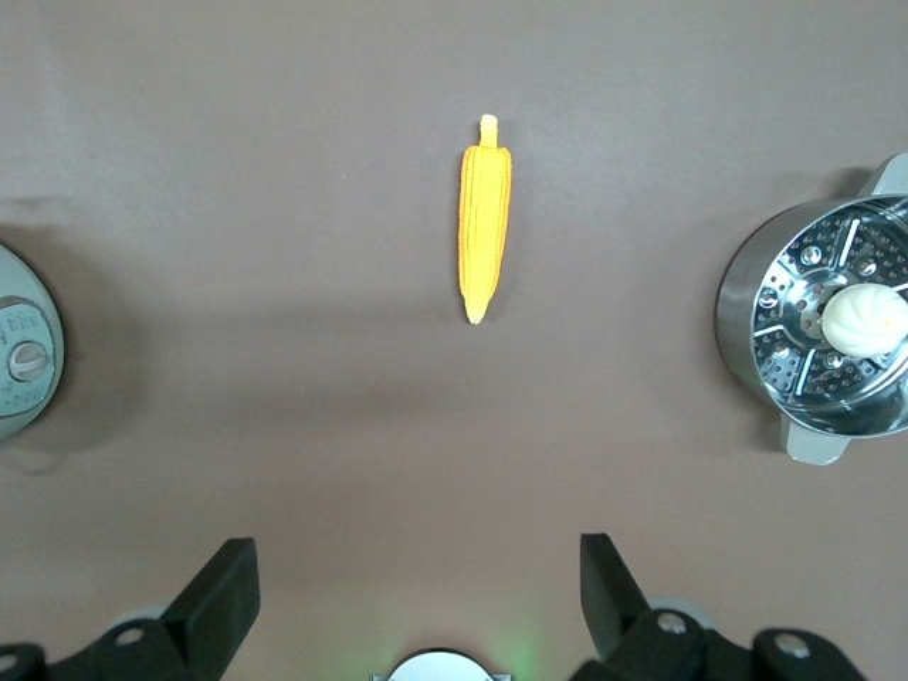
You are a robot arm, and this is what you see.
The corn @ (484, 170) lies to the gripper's right.
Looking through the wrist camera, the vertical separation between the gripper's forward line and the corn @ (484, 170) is 18.3 centimeters up.
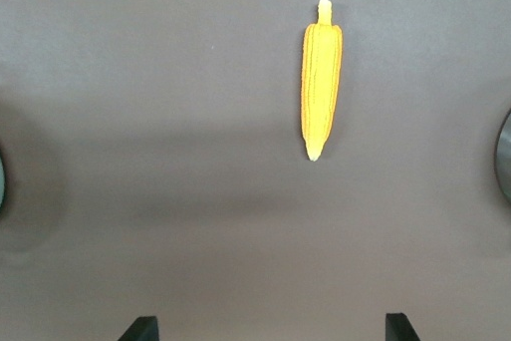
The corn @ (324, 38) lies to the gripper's right.
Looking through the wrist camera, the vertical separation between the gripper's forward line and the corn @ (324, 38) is 19.8 centimeters up.
